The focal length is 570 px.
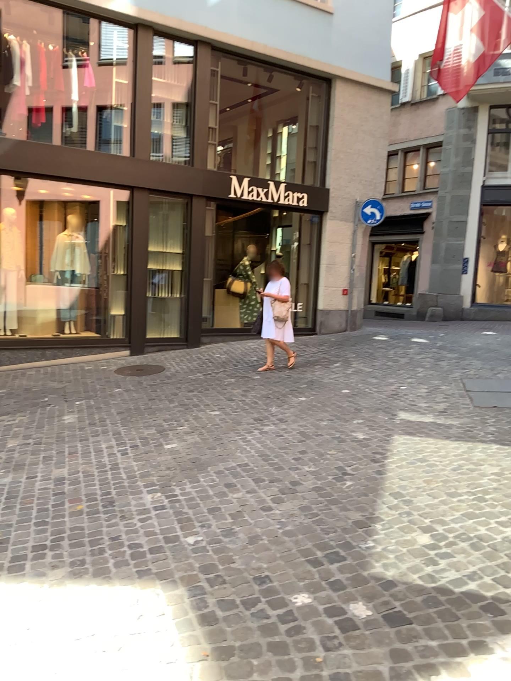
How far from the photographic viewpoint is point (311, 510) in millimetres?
3393

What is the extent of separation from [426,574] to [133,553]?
148 centimetres

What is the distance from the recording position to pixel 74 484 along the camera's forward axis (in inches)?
157

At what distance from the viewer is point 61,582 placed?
8.94 feet

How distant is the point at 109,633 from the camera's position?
233cm

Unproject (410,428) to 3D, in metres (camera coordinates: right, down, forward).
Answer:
(1.34, 0.78, 4.94)

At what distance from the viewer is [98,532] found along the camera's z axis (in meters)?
3.23

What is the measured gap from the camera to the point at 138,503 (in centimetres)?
362

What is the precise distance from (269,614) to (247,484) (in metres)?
1.48

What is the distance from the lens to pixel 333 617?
237cm

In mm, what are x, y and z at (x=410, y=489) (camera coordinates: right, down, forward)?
(980, 965, 3613)

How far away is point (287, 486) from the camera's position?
379cm

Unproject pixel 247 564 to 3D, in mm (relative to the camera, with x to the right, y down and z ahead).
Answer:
(-45, 1127, 2824)

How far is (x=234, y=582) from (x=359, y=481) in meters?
1.40

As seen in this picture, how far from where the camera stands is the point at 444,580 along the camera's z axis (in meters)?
2.59
